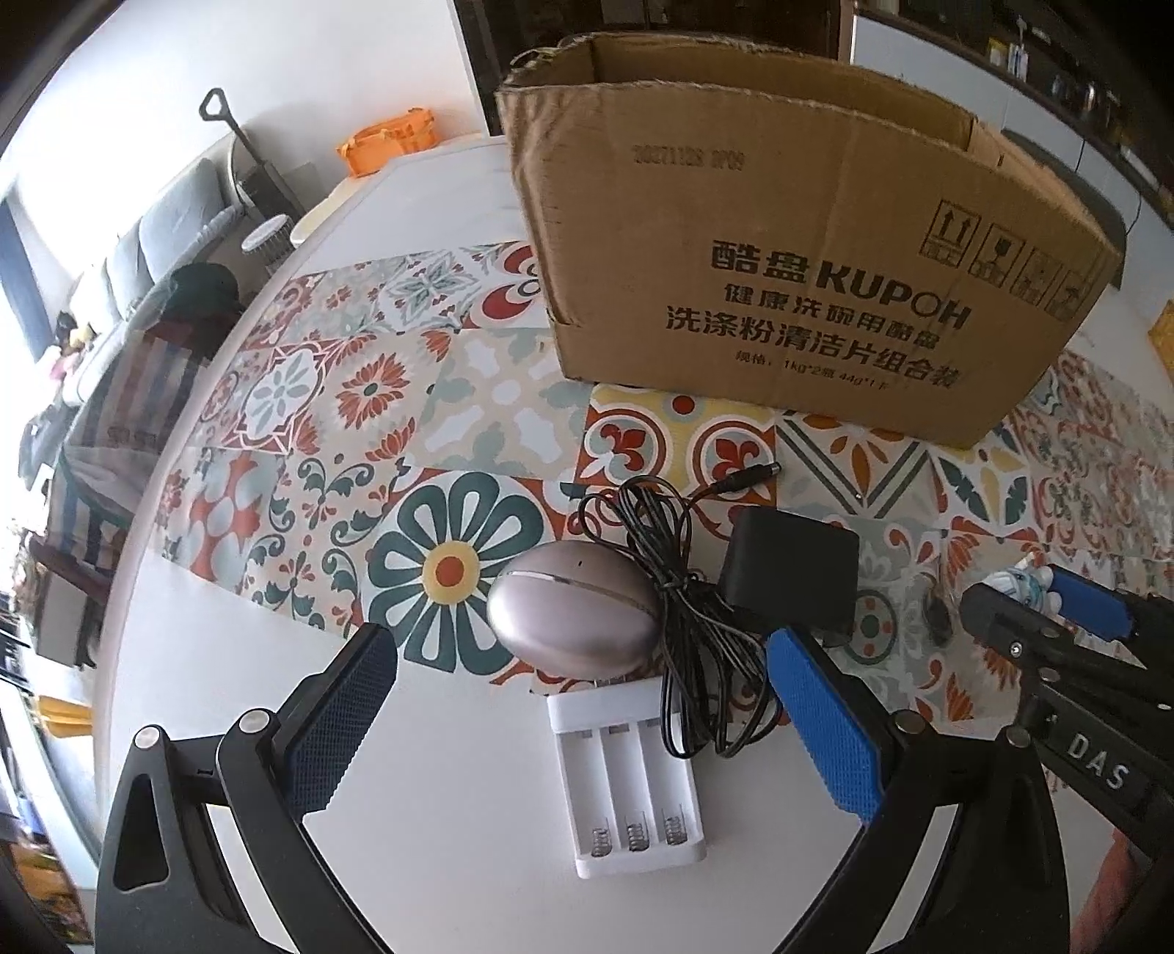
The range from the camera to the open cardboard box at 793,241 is 117 millimetres.
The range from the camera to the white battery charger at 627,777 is 141 millimetres.
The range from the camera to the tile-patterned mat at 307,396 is 256 millimetres.
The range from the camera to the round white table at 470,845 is 138 millimetres.
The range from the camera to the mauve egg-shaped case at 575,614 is 147 millimetres.
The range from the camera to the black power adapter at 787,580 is 143 millimetres.
